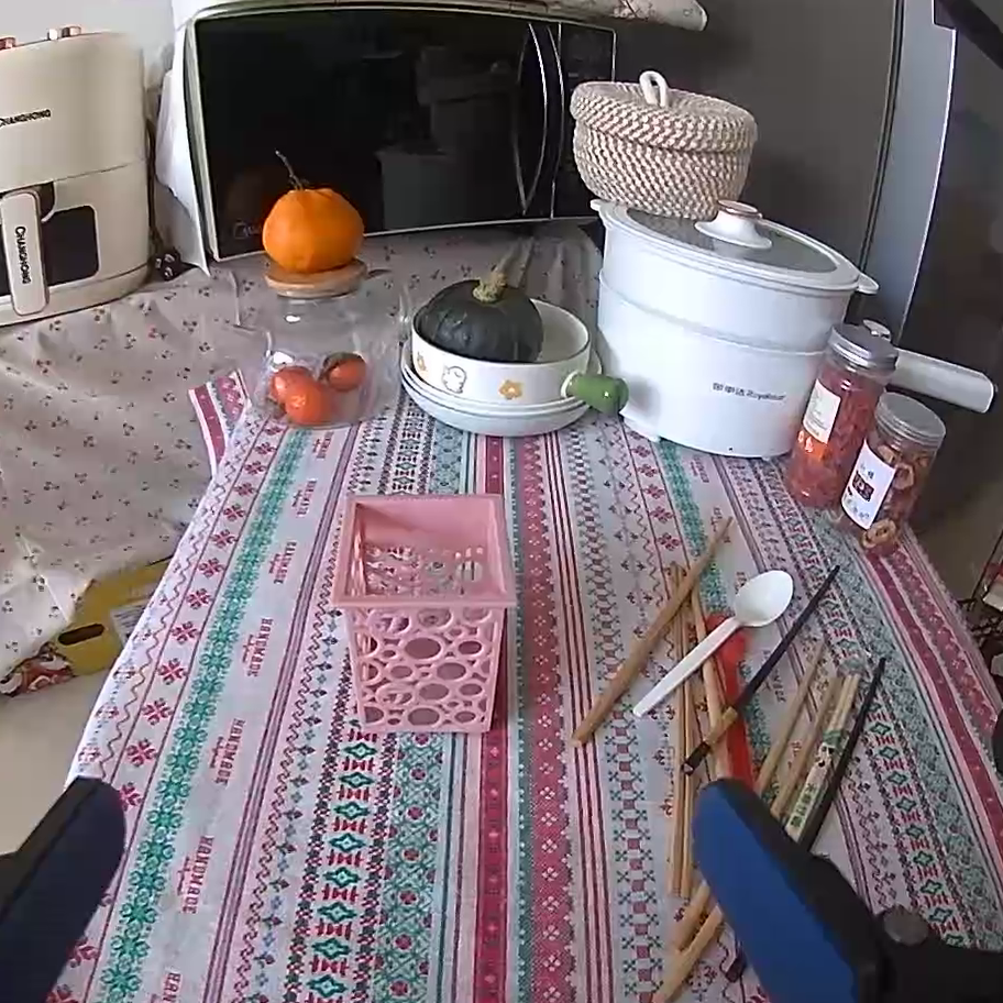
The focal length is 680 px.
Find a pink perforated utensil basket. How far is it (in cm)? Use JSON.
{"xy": [420, 623], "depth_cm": 28.5}
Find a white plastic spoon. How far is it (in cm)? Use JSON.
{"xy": [720, 626], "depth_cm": 37.5}
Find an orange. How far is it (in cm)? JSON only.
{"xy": [313, 231], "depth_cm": 46.0}
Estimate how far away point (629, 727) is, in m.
0.341
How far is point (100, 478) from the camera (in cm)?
68.1
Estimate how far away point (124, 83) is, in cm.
46.7
